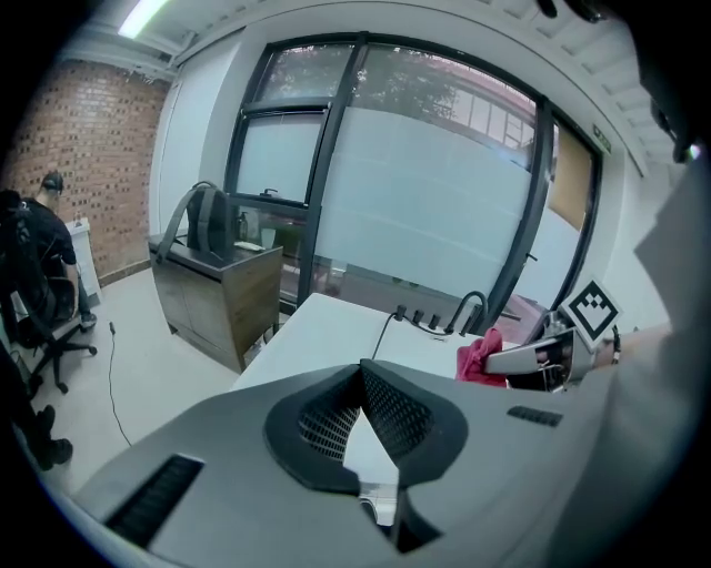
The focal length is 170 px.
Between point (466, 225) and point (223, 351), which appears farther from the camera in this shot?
point (466, 225)

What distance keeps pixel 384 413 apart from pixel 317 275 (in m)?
1.284

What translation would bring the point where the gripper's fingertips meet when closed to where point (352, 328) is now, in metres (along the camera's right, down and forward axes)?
(-0.019, 0.171, 0.697)

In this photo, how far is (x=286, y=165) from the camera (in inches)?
40.06

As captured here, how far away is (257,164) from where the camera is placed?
40.81 inches

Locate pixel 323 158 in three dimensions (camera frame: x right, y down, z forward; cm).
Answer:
(-20.2, -81.7, 93.3)

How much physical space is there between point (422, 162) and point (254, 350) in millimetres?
1679

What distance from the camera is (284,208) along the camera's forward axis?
109.0 centimetres

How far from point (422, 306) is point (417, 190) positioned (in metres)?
0.859

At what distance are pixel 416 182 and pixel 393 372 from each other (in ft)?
3.901

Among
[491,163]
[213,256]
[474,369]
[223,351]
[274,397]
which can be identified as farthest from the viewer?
[491,163]

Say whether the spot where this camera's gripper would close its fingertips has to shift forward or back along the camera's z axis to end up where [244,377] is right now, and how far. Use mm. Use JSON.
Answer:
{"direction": "forward", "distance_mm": 267}

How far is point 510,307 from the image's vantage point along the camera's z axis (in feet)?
3.822

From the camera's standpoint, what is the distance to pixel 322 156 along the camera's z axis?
93.0 centimetres

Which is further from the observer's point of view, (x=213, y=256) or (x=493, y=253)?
(x=493, y=253)

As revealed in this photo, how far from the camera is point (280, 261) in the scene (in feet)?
2.987

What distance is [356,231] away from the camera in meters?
1.137

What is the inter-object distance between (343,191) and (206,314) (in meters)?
1.077

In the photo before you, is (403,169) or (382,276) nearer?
(403,169)

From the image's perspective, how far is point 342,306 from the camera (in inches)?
31.37

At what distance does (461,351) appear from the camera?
8.24 inches

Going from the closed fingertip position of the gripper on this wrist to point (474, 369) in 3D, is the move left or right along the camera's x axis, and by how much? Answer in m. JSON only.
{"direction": "right", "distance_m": 0.149}

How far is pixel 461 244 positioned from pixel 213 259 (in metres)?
1.423

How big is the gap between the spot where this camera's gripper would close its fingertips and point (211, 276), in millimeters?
710

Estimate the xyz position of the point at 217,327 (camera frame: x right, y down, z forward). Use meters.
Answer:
(-0.644, 0.208, 0.643)

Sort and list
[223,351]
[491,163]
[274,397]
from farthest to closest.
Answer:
[491,163] → [223,351] → [274,397]

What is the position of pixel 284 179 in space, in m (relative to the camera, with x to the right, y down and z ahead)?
(-0.508, -0.759, 1.052)
